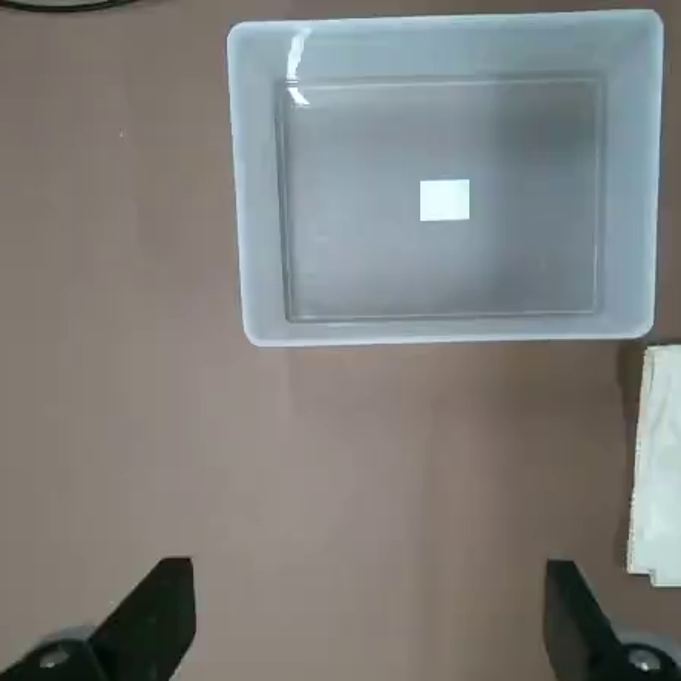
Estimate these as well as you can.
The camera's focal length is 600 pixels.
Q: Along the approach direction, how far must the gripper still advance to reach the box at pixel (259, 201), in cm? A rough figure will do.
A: 36 centimeters
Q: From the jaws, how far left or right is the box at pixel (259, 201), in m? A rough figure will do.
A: left by 0.12 meters
